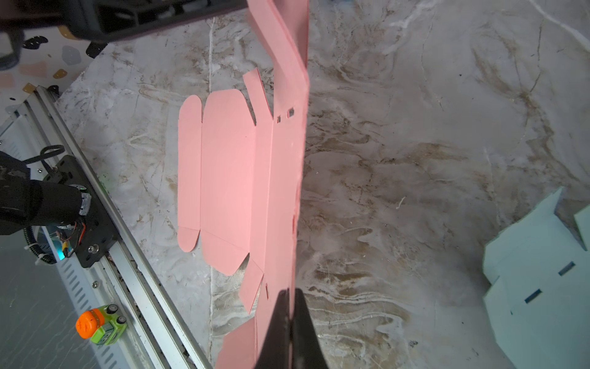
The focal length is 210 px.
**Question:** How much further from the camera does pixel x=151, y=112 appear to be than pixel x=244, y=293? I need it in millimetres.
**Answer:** 115

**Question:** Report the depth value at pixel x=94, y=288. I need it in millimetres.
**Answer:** 319

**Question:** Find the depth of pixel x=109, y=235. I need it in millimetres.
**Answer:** 326

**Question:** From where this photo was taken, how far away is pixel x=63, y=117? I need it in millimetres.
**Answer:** 421

